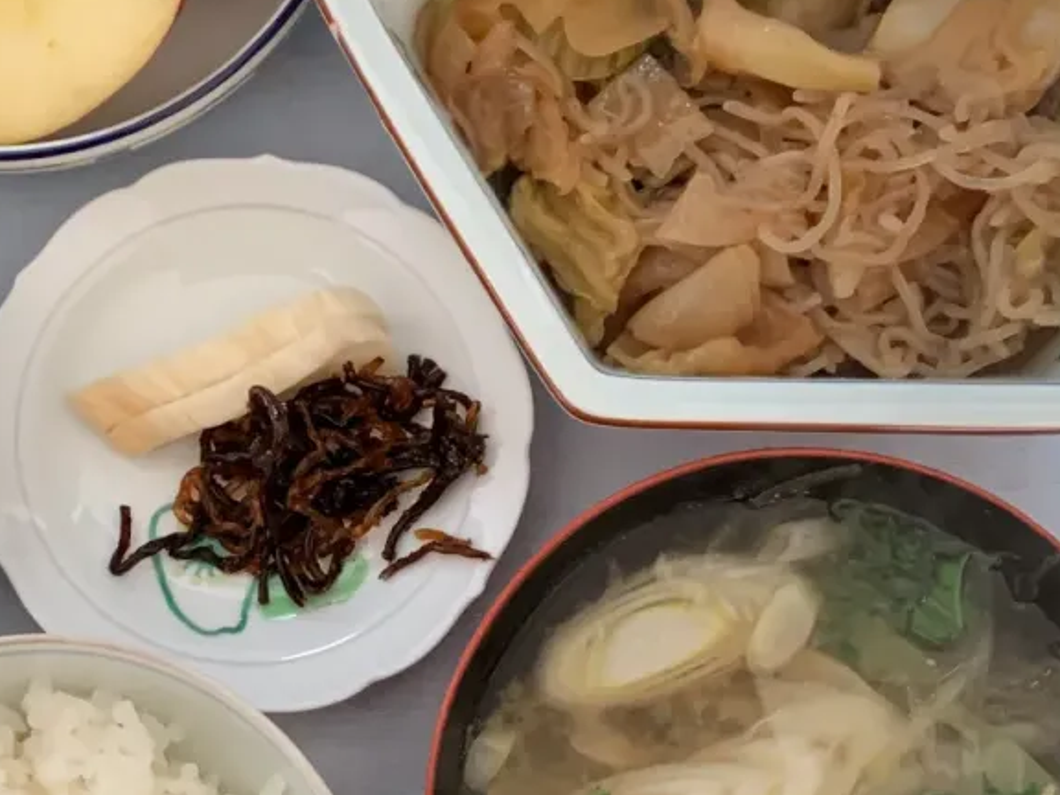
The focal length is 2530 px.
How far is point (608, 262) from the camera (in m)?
0.45
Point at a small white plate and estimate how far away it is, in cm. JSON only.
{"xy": [188, 297], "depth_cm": 48.6}
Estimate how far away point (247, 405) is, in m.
0.47
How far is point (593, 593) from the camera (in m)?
0.45
